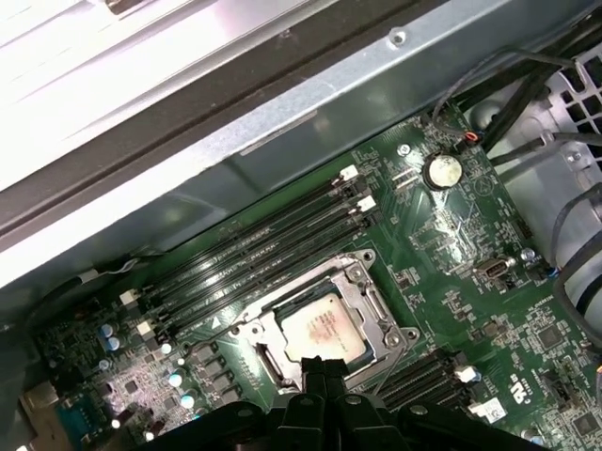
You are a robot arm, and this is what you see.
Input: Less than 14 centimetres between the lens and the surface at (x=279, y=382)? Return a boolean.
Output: False
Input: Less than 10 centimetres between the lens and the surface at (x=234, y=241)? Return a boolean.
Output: False
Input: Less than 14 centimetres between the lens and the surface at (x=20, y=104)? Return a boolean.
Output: False
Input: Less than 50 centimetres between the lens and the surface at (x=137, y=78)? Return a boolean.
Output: True
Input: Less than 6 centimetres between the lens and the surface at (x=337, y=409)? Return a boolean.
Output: False
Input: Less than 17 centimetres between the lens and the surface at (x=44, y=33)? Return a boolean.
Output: False
